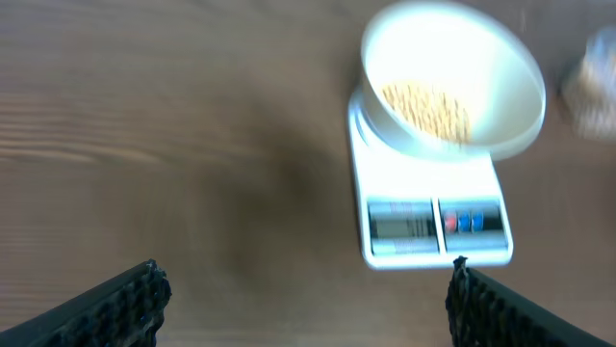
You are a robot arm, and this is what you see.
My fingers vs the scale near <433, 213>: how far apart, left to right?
0.120 meters to the right
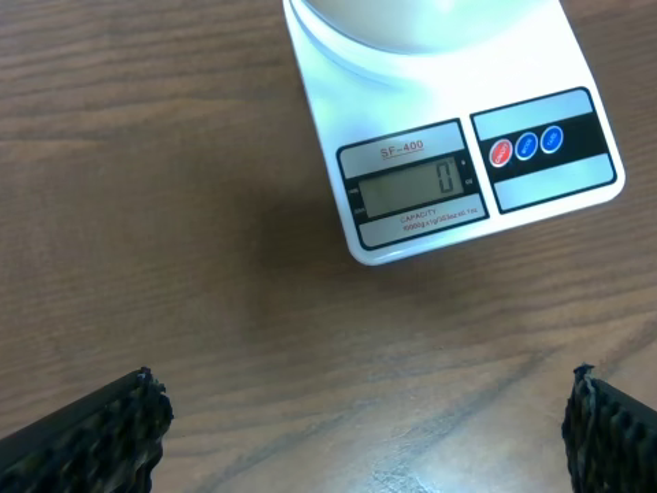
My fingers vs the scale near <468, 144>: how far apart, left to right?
0.052 meters to the right
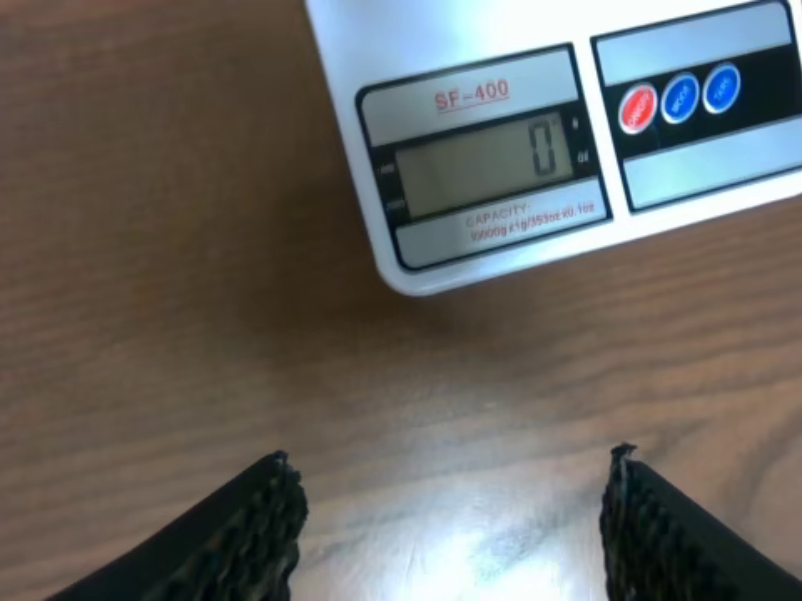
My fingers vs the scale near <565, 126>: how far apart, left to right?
0.033 meters to the right
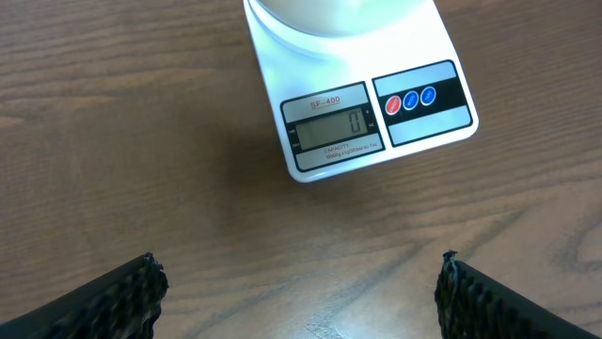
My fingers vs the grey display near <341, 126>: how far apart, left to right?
0.029 meters to the right
